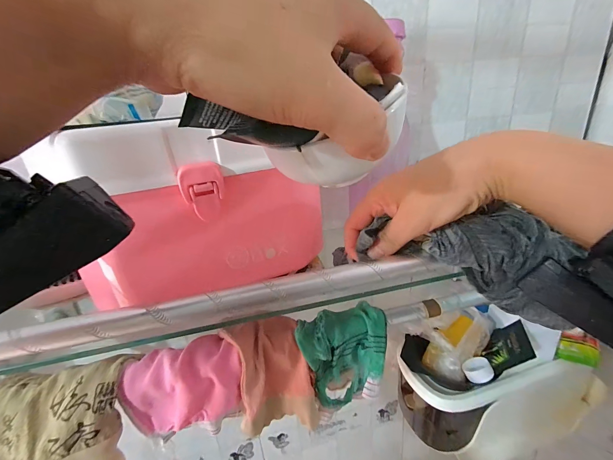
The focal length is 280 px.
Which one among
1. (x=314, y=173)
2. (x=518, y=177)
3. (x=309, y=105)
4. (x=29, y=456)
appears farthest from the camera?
(x=29, y=456)

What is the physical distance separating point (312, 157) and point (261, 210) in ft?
0.34

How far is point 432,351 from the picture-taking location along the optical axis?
42.0 cm

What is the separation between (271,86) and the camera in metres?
0.10

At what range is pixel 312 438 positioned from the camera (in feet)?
1.78

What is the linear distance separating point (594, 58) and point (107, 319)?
26.67 inches

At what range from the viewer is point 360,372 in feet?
1.05

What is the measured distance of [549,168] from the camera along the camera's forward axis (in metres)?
0.16

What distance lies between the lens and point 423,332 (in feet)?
1.37

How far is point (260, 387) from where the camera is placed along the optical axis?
0.911ft

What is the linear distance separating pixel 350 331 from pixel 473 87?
1.203 feet

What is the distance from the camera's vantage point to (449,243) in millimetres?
209

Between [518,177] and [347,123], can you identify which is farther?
[518,177]

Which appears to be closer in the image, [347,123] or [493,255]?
[347,123]

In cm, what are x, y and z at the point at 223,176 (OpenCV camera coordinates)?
(-6.2, -4.0, 21.0)

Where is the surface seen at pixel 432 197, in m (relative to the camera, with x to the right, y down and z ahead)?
(0.088, -0.023, 0.194)

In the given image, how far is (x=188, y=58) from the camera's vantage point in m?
0.09

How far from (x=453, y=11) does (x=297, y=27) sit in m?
0.37

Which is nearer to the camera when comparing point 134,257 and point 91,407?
point 134,257

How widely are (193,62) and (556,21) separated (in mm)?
528

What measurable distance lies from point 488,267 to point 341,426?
50.3cm

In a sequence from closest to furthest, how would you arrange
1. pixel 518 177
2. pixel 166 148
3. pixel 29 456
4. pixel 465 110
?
pixel 518 177 < pixel 166 148 < pixel 29 456 < pixel 465 110

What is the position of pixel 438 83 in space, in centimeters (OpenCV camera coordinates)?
(17.7, -19.6, 37.1)
